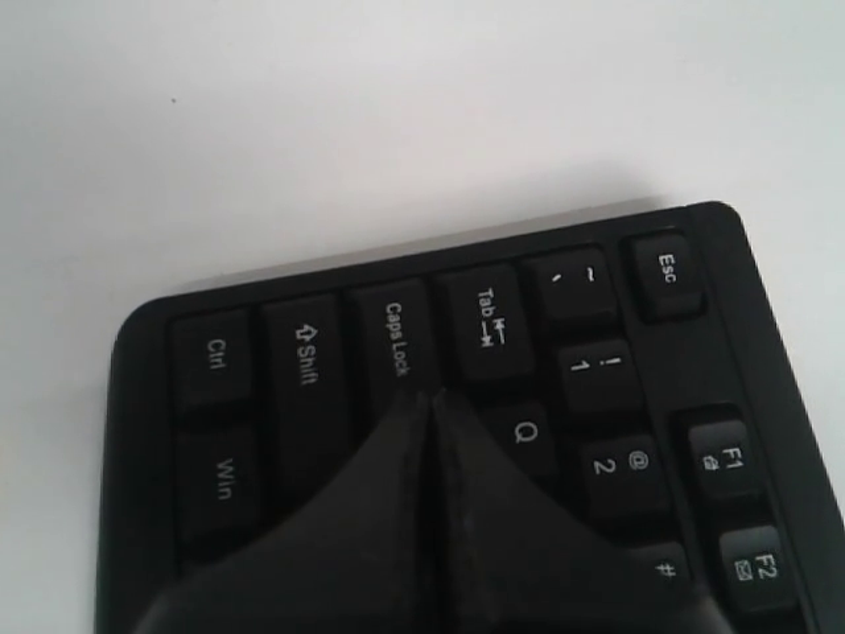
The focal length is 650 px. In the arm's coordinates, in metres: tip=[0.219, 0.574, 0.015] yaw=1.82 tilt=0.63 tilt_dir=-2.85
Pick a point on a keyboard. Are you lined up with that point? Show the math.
Keyboard: pixel (611, 349)
Going straight down, the gripper lands at: (429, 472)
Offset right in the image ≈ 0.036 m
Offset up in the image ≈ 0.024 m
Image right, in the arm's axes = (cos(yaw), sin(yaw)) = (cos(1.82), sin(1.82)) = (-0.247, 0.969)
Image up, in the arm's axes = (-sin(yaw), cos(yaw)) = (-0.969, -0.247)
Move = offset right × image right + offset up × image up = 0.036 × (-0.247, 0.969) + 0.024 × (-0.969, -0.247) = (-0.032, 0.029) m
New position = tip + move = (0.219, 0.574) + (-0.032, 0.029) = (0.187, 0.603) m
Length of the move = √((-0.032)² + 0.029²) = 0.043 m
Lined up (within 0.02 m)? 0.043 ≥ 0.02, so no
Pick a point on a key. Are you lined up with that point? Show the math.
Key: pixel (494, 350)
Going straight down, the gripper lands at: (429, 472)
Offset right in the image ≈ 0.013 m
Offset up in the image ≈ 0.023 m
Image right, in the arm's axes = (cos(yaw), sin(yaw)) = (cos(1.82), sin(1.82)) = (-0.247, 0.969)
Image up, in the arm's axes = (-sin(yaw), cos(yaw)) = (-0.969, -0.247)
Move = offset right × image right + offset up × image up = 0.013 × (-0.247, 0.969) + 0.023 × (-0.969, -0.247) = (-0.025, 0.007) m
New position = tip + move = (0.219, 0.574) + (-0.025, 0.007) = (0.194, 0.581) m
Length of the move = √((-0.025)² + 0.007²) = 0.026 m
Lined up (within 0.02 m)? 0.026 ≥ 0.02, so no
